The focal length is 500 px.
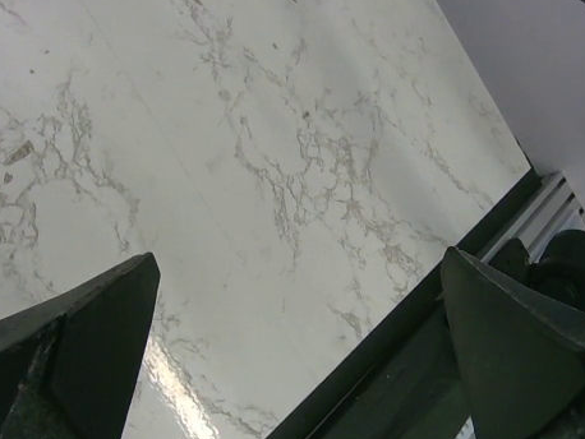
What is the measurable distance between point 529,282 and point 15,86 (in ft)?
1.748

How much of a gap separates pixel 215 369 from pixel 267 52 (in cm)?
32.8

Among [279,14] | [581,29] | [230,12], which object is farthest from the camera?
[581,29]

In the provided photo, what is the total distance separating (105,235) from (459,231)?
42.9cm

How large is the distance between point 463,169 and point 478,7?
0.946ft

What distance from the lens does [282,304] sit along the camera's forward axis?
1.539 ft

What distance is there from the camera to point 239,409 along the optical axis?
1.384ft

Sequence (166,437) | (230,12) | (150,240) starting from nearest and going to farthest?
(166,437) < (150,240) < (230,12)

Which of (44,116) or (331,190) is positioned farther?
(331,190)

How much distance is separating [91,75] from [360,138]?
0.296 m

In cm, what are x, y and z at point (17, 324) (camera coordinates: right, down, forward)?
(-5.1, 1.9, 9.3)

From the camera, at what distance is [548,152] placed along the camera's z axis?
80.6 cm

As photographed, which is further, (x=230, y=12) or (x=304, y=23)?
(x=304, y=23)

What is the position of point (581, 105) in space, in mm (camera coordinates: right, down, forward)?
(438, -173, 737)

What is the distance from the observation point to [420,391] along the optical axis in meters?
0.527

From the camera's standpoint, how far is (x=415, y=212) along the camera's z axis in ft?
1.959

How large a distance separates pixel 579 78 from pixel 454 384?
1.613 feet

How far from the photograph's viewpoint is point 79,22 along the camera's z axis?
0.430 meters

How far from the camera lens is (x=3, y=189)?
0.367 metres

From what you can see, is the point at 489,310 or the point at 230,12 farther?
the point at 230,12

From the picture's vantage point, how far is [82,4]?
43.6 cm

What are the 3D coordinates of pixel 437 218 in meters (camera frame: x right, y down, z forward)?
(0.180, -0.001, 0.616)

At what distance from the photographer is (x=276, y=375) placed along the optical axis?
44.7 centimetres
